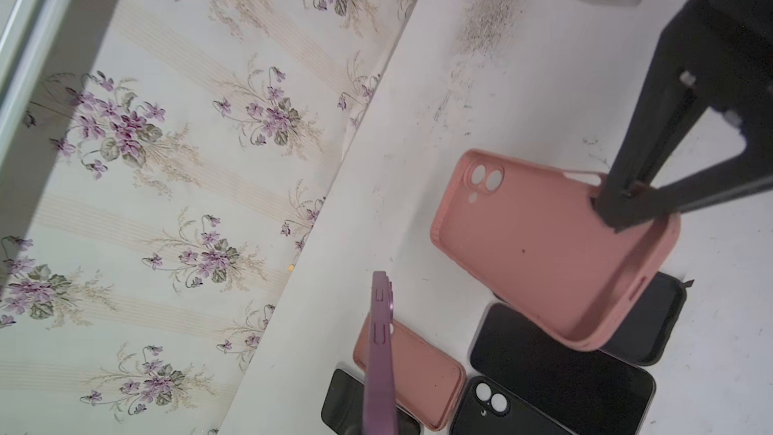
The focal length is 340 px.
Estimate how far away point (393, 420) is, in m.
0.083
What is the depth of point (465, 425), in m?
0.357
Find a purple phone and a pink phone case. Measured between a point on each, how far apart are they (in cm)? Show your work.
Purple phone: pixel (380, 432), depth ≈ 8.1 cm
Pink phone case: pixel (527, 236), depth ≈ 20.4 cm
Offset across the image ≈ 9.8 cm
Depth offset = 20.4 - 8.1 = 12.3 cm
Straight-line distance = √(offset across the image² + depth offset²) = √(9.8² + 12.3²) = 15.7 cm
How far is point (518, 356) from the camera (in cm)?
34.1
